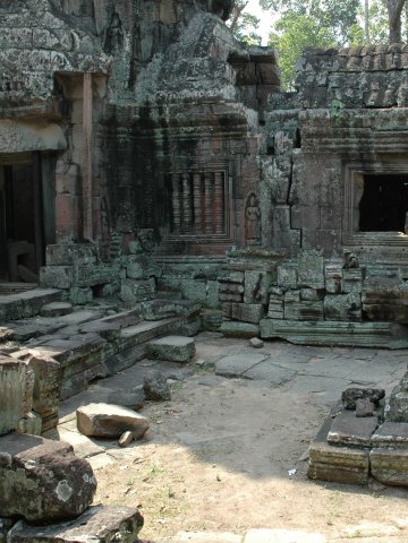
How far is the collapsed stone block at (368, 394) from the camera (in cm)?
486.1
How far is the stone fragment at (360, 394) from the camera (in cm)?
486.1
